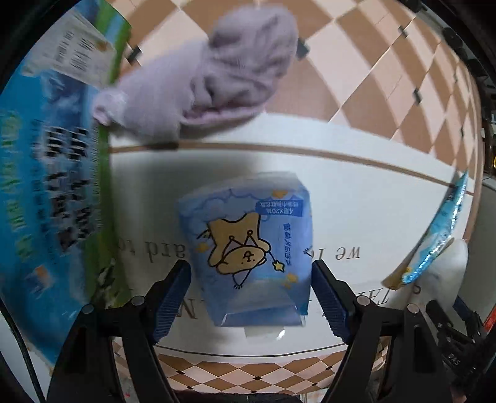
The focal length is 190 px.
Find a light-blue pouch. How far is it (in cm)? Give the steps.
Location: (247, 230)
Edges: (191, 256), (312, 246)
Apparent span = √((312 - 191)² + (256 - 246)²) = 121 px
Actual span ≈ 6.6 cm
Distance = focal length · actual span / apparent span = 190 · 6.6 / 121 = 10.4 cm
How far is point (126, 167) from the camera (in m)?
0.108
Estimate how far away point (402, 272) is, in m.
0.142
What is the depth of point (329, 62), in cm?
8.9
